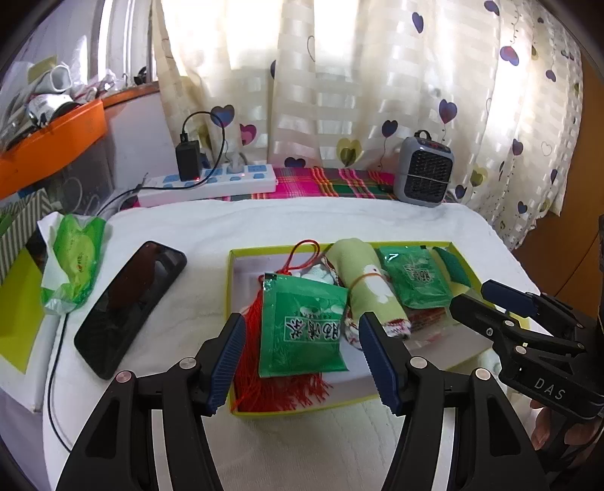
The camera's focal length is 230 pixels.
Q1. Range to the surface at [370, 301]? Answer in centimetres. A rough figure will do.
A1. Along the camera's viewing axis, the surface at [370, 301] is 17 centimetres out.

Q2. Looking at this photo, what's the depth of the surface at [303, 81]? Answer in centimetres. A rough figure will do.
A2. The z-distance from the camera to the surface at [303, 81] is 33 centimetres.

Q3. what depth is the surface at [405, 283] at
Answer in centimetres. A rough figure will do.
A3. The camera sees the surface at [405, 283] at a depth of 20 centimetres.

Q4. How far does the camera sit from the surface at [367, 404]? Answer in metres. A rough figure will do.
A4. Looking through the camera, the surface at [367, 404] is about 0.16 metres away.

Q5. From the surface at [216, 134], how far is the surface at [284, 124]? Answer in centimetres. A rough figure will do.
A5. The distance of the surface at [216, 134] from the surface at [284, 124] is about 13 centimetres.

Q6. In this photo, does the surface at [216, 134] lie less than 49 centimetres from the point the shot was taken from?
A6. yes

